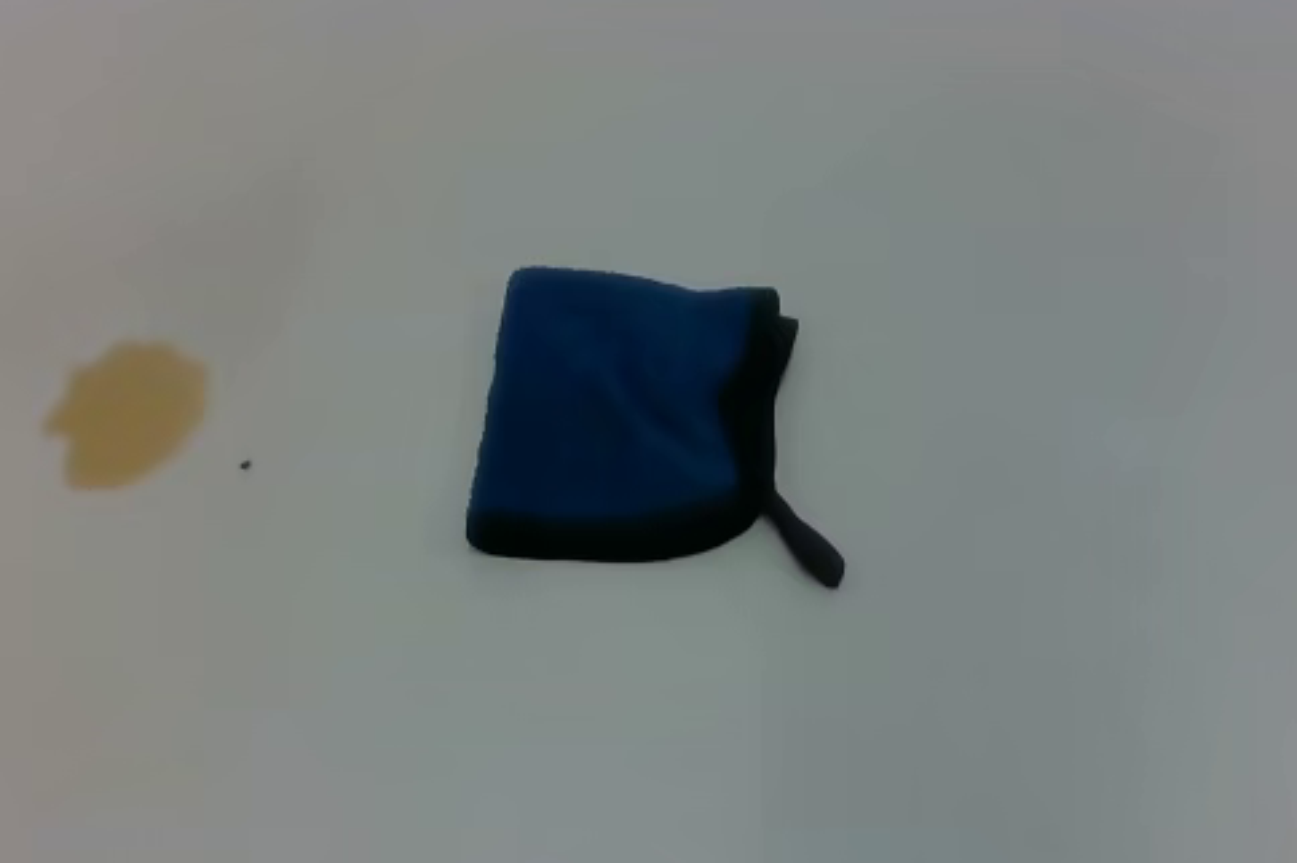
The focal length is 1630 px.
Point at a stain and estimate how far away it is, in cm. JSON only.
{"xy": [132, 411], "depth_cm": 60.1}
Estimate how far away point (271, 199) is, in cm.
66.0
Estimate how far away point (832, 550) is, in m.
0.566
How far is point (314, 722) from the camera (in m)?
0.531
